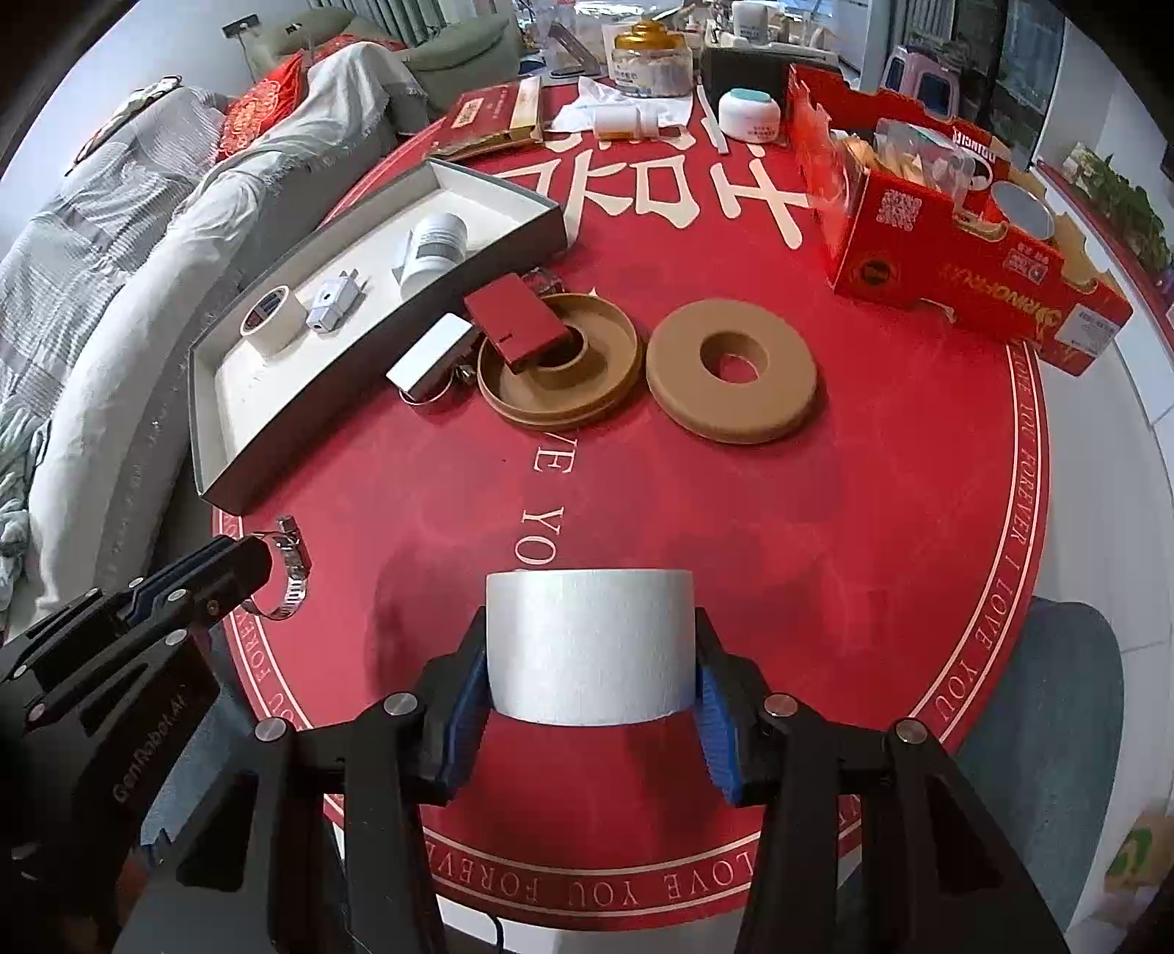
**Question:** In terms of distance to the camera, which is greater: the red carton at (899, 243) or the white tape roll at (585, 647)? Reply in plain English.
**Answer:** Of the red carton at (899, 243) and the white tape roll at (585, 647), the more remote from the camera is the red carton.

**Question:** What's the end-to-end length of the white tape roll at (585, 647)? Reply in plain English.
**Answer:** At its longest, the white tape roll at (585, 647) measures roughly 1.7 inches.

